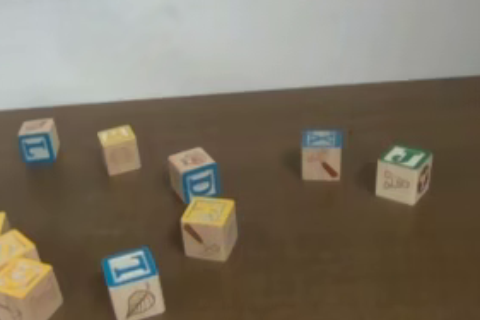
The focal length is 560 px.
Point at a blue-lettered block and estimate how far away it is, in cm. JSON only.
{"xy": [40, 142], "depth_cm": 53.1}
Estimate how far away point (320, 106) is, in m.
0.577
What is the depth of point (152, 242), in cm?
40.9
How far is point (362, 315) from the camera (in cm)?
32.5
